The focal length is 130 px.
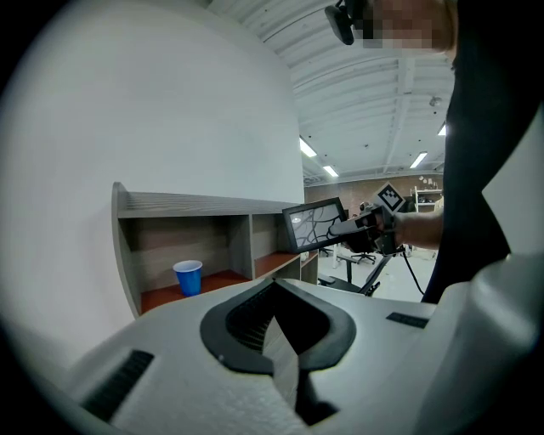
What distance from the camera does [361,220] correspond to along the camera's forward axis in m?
0.249

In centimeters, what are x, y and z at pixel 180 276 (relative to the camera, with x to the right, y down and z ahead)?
(-21.3, 14.4, 24.8)

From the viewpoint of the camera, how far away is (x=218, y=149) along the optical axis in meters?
0.420

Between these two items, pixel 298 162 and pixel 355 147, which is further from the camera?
pixel 355 147

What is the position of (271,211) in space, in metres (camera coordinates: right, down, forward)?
(0.001, -0.013, 0.445)

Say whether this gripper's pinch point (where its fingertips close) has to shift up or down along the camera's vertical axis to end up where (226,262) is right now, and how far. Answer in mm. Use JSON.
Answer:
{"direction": "down", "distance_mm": 119}

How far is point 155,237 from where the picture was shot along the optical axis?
10.89 inches

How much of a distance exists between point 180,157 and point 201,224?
220 mm

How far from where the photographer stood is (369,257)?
2.698m

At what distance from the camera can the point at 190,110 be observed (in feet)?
1.069

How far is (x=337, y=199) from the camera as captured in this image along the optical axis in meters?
0.308

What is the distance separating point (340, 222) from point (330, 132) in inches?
115.17

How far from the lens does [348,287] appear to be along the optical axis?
107.0 cm

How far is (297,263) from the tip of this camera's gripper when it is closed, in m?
0.556

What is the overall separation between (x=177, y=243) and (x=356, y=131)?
336.5 cm

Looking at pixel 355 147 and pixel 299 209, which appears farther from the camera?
pixel 355 147

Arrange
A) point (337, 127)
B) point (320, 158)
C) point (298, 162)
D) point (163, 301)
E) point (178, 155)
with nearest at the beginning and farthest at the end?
point (163, 301), point (178, 155), point (298, 162), point (337, 127), point (320, 158)

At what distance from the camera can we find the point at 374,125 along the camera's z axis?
6.059 ft

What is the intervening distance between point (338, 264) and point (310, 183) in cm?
364.8

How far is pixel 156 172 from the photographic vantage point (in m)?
0.273

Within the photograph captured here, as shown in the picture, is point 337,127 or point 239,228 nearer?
point 239,228

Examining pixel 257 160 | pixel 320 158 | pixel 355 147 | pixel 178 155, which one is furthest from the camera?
pixel 320 158

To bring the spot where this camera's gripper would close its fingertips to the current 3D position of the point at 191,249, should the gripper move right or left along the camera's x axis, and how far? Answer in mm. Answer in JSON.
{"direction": "left", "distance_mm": 254}

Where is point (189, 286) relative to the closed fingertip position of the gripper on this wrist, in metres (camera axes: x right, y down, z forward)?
(-0.206, 0.120, 0.149)

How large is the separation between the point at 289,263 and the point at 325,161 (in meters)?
4.037

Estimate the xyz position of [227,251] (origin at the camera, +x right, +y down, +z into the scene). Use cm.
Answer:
(-16.2, 13.4, 45.0)

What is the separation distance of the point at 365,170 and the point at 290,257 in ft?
17.319
